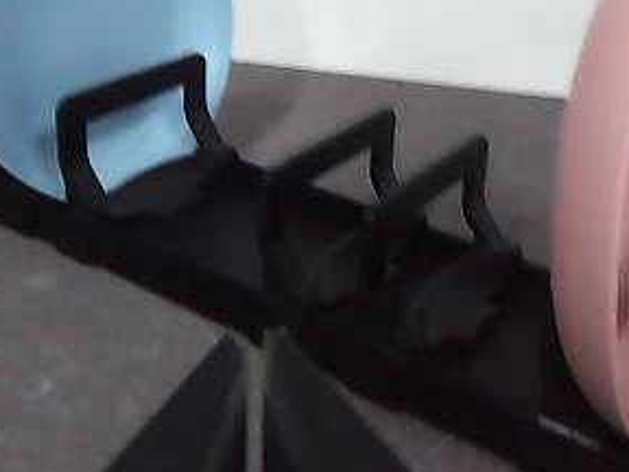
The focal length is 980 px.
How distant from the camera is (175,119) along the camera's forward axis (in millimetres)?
535

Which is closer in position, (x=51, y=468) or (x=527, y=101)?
(x=51, y=468)

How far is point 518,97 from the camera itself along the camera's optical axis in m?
0.732

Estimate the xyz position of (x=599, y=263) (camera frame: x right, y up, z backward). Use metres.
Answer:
(0.080, -0.007, -0.286)

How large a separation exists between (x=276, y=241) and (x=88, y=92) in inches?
4.94

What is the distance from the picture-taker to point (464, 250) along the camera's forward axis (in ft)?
1.576

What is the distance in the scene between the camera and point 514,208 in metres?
0.564

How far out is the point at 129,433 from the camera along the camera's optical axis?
371 mm

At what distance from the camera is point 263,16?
74.5 centimetres

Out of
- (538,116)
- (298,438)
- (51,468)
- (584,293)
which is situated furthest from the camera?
(538,116)

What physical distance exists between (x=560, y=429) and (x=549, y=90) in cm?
42.4

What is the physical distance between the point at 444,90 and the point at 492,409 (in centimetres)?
39.6

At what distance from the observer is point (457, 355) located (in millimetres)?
421

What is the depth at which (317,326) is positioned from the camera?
1.331 feet

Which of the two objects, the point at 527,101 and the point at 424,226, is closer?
the point at 424,226

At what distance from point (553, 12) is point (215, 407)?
0.655 meters

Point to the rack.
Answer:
(407,289)

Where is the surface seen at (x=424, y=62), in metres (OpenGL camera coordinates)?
(0.083, 0.131, -0.742)
